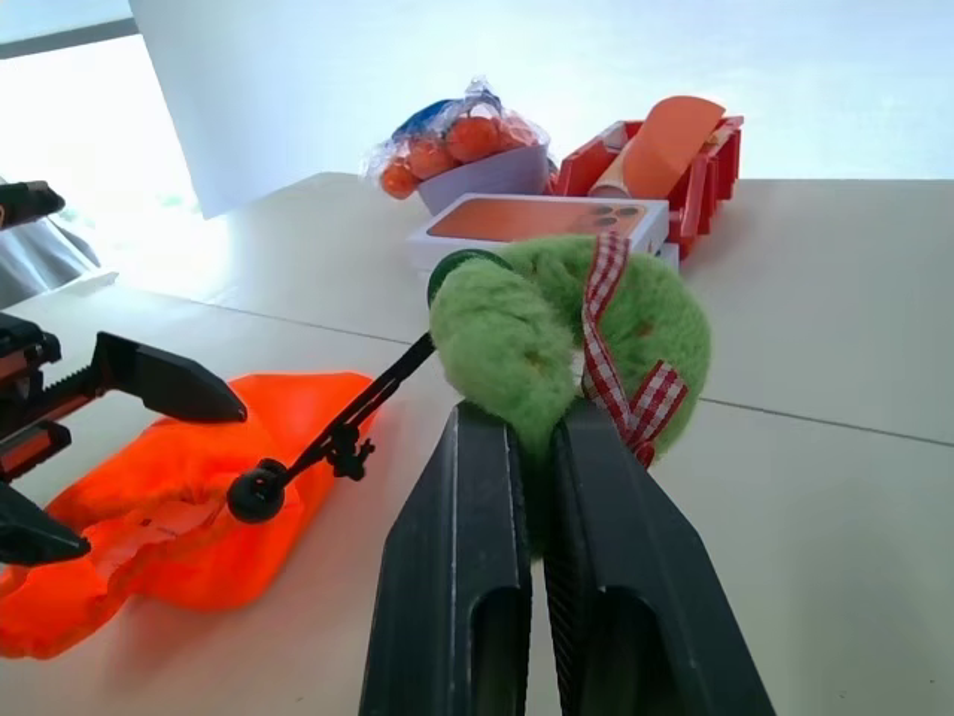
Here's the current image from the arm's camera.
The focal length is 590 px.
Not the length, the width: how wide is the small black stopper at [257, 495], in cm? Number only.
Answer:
1.8
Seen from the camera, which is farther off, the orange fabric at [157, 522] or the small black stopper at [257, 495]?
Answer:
orange fabric
